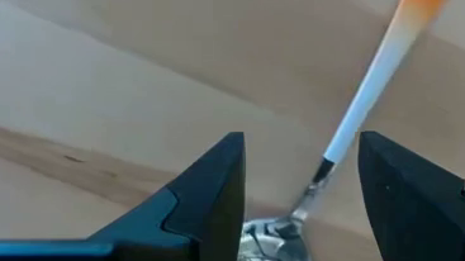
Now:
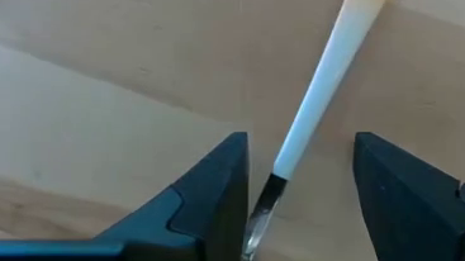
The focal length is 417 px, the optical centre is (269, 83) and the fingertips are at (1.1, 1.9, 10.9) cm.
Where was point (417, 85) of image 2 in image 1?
[440, 96]
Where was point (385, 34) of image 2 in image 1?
[418, 56]
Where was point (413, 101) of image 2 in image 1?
[436, 108]
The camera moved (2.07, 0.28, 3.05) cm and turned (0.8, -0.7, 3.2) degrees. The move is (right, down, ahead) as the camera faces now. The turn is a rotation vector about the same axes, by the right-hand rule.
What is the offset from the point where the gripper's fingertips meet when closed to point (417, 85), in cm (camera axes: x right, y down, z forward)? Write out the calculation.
Match in image 1: (440, 96)
Lens distortion: small
With the camera's turn undone = (440, 96) rotated by (-0.8, 0.7, -3.2) degrees = (447, 92)
Shift in x = 447 − 417 = 30 px
Pixels from centre = 447 − 269 = 178 px
Depth = (focal length × move right − pixels from centre × move ahead) ÷ shift = (417 × 2.07 − 178 × 3.05) ÷ 30 = (863.19 − 542.9) ÷ 30 = 320.29 ÷ 30 = 10.7 cm
Right of the camera = (x − centre x) × depth ÷ focal length = (417 − 269) × 10.7 ÷ 417 = 3.8 cm
Down from the camera = (y − centre y) × depth ÷ focal length = (85 − 83) × 10.7 ÷ 417 = 0.1 cm
From the fingertips = (right, down, depth) − fingertips = (3.8, 0.1, 10.7) − (1.1, 1.9, 10.9) = (2.7, -1.8, -0.2) cm
If I closed now, would that point be between the fingertips? maybe
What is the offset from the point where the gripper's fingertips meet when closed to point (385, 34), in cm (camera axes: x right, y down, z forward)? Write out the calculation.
Match in image 1: (418, 56)
Lens distortion: small
With the camera's turn undone = (418, 56) rotated by (-0.8, 0.7, -3.2) degrees = (422, 53)
Shift in x = 422 − 385 = 37 px
Pixels from centre = 422 − 269 = 153 px
Depth = (focal length × move right − pixels from centre × move ahead) ÷ shift = (417 × 2.07 − 153 × 3.05) ÷ 37 = (863.19 − 466.65) ÷ 37 = 396.54 ÷ 37 = 10.7 cm
Right of the camera = (x − centre x) × depth ÷ focal length = (385 − 269) × 10.7 ÷ 417 = 3.0 cm
Down from the camera = (y − centre y) × depth ÷ focal length = (34 − 83) × 10.7 ÷ 417 = -1.3 cm
From the fingertips = (right, down, depth) − fingertips = (3.0, -1.3, 10.7) − (1.1, 1.9, 10.9) = (1.9, -3.2, -0.2) cm
If I closed now, would that point be between the fingertips? no
